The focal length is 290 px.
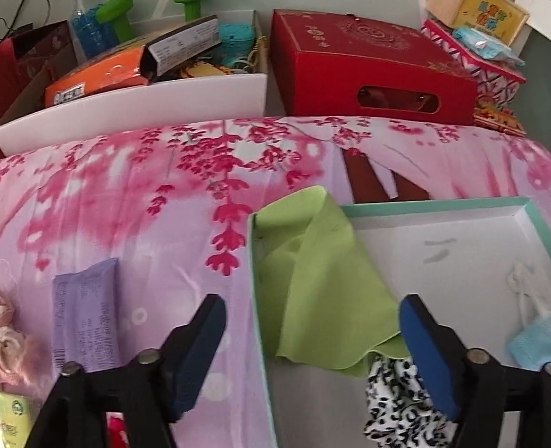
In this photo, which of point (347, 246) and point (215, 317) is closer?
point (215, 317)

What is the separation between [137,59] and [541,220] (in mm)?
465

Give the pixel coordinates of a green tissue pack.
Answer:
(10,423)

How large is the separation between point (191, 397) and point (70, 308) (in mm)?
149

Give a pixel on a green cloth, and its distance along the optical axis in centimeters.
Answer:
(317,276), 17.8 centimeters

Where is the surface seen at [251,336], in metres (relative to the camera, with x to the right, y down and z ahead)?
(-0.017, 0.073, 0.179)

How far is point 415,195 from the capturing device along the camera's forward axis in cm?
25.2

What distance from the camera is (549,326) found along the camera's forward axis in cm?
13.4

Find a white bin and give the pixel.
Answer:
(133, 106)

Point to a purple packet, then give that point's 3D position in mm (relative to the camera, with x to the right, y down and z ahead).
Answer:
[86, 309], at (-132, 57, 162)

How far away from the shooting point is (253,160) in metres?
0.265

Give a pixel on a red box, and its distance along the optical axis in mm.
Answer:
(369, 73), 350 mm

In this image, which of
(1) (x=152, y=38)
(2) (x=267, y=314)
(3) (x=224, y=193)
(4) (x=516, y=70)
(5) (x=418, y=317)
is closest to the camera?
(5) (x=418, y=317)

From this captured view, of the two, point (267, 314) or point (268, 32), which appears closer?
point (267, 314)

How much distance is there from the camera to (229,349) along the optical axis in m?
0.174

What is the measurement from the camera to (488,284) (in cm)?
19.8

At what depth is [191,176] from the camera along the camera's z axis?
25.1 centimetres

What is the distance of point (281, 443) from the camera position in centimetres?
13.7

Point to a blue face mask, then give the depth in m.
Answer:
[543,338], 0.133 m

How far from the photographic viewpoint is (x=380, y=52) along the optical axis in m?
0.357

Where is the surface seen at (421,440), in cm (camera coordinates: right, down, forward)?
(6.8, 10.7, 9.9)

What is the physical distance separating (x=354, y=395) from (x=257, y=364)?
0.065 m

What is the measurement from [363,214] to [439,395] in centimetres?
16.2
